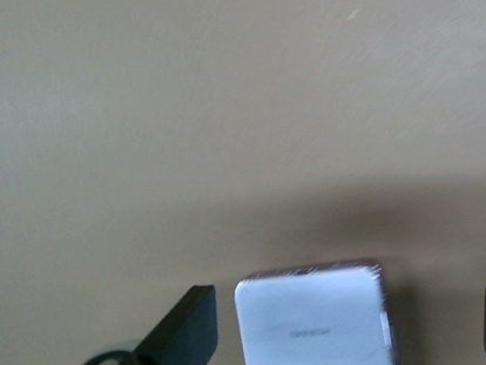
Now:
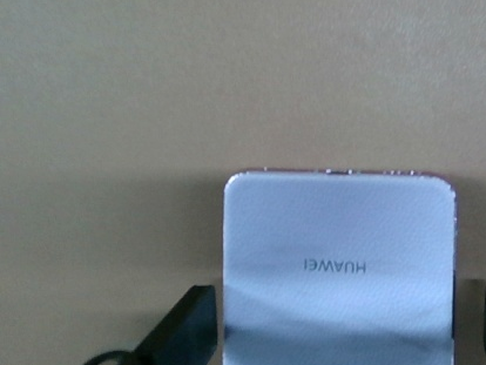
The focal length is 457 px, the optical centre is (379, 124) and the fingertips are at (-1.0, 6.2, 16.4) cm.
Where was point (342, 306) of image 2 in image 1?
[318, 358]
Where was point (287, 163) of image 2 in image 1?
[272, 268]
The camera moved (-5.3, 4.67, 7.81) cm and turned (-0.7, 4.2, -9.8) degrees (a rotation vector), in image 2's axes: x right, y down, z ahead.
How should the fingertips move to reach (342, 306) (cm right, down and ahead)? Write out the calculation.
Same point in image 1: (318, 358)
Lens distortion: small
With the camera's turn undone = (318, 358) rotated by (0.7, -4.2, 9.8) degrees = (245, 338)
Parallax in x = 245 - 342 = -97 px
Pixels from centre = 245 - 379 = -134 px
Depth = (focal length · move right - pixels from centre · move ahead) / parallax = (457 · (-5.3) - (-134) · 7.81) / (-97) = (-2422.1 - (-1046.54)) / (-97) = -1375.56 / (-97) = 14.2 cm
Right of the camera = (x - centre x) · depth / focal length = (342 - 379) · 14.2 / 457 = -1.1 cm
Down from the camera = (y - centre y) · depth / focal length = (306 - 124) · 14.2 / 457 = 5.7 cm
Offset = (right, down, depth) - fingertips = (-1.1, 5.7, 14.2) - (-1.0, 6.2, 16.4) = (-0.1, -0.5, -2.2) cm
Would the fingertips close on that exact spot? yes
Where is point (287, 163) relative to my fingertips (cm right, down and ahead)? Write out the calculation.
Same point in image 1: (272, 268)
Lens distortion: small
With the camera's turn undone = (272, 268) rotated by (0.7, -4.2, 9.8) degrees = (213, 241)
Parallax in y = 241 - 163 = 78 px
Pixels from centre = 241 - 124 = 117 px
Depth = (focal length · move down - pixels from centre · move ahead) / parallax = (457 · 4.67 - 117 · 7.81) / 78 = (2134.19 - 913.77) / 78 = 1220.42 / 78 = 15.6 cm
Right of the camera = (x - centre x) · depth / focal length = (287 - 379) · 15.6 / 457 = -3.1 cm
Down from the camera = (y - centre y) · depth / focal length = (163 - 124) · 15.6 / 457 = 1.3 cm
Offset = (right, down, depth) - fingertips = (-3.1, 1.3, 15.6) - (-1.0, 6.2, 16.4) = (-2.1, -4.9, -0.8) cm
Would the fingertips close on that exact spot? no
